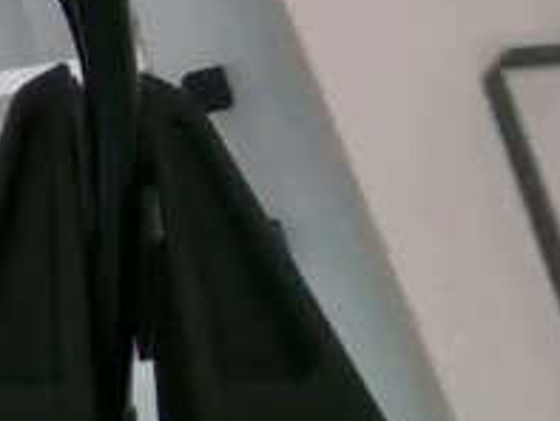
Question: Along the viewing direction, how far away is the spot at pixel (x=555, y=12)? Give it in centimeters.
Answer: 30.8

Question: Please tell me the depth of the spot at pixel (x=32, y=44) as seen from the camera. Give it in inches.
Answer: 40.3

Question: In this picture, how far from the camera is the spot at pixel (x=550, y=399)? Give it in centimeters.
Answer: 26.9

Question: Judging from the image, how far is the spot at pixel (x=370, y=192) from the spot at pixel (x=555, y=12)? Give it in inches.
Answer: 3.4

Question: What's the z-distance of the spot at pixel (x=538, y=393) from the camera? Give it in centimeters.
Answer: 26.9

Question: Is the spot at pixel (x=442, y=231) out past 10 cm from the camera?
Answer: yes

